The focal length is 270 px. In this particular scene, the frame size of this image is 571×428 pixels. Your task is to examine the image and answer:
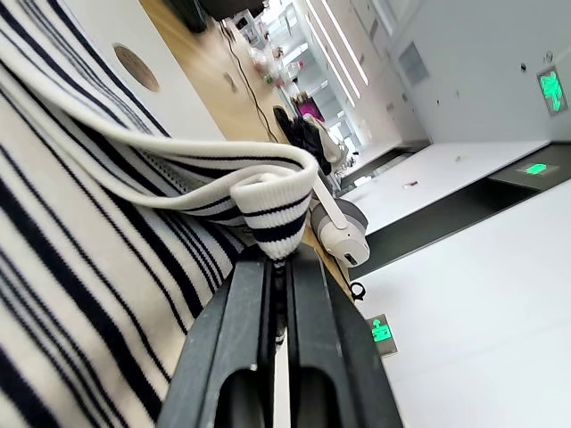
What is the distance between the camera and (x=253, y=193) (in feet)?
0.231

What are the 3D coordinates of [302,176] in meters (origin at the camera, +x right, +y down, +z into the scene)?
(0.005, -0.014, 0.071)

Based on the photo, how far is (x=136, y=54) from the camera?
28.3 cm

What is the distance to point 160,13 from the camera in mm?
429

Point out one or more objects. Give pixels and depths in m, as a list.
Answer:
- T-shirt hem (272, 209): 0.072 m

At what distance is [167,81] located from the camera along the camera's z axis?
1.041ft

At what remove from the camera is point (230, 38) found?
3.155 ft

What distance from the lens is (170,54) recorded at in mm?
369

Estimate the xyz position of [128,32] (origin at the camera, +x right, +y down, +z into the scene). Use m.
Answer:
(-0.168, -0.216, 0.293)

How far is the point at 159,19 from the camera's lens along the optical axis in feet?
1.345

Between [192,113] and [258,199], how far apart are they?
31.5 centimetres

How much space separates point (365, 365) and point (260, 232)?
41mm

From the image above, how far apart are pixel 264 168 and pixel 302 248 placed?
0.089ft

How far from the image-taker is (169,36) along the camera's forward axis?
16.39 inches

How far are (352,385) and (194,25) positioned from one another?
2.192ft
